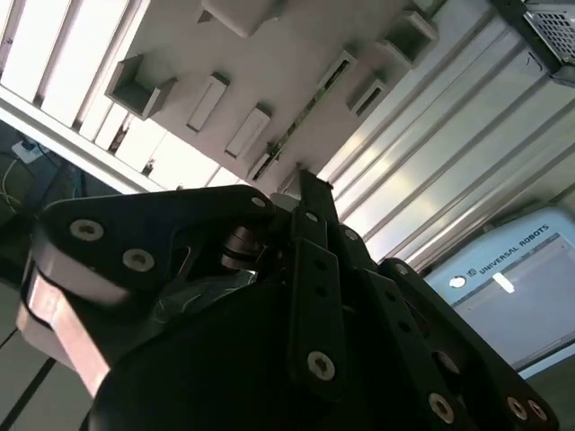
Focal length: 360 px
If I'm looking through this camera, how far away is the ram at (304, 109)?
32.9 cm or so.
Estimate the distance between the camera and point (424, 140).
The camera is 34.7 cm from point (424, 140).
Now determine: point (148, 160) or point (434, 318), which is farther from the camera?
Probably point (148, 160).
From this vantage point, how far off is point (537, 57)?
30.0 cm.
Of point (137, 60) and point (112, 281), which is a longer way from the camera?
Point (137, 60) is further.
Camera distance of point (246, 84)?
Approximately 32.0 cm.
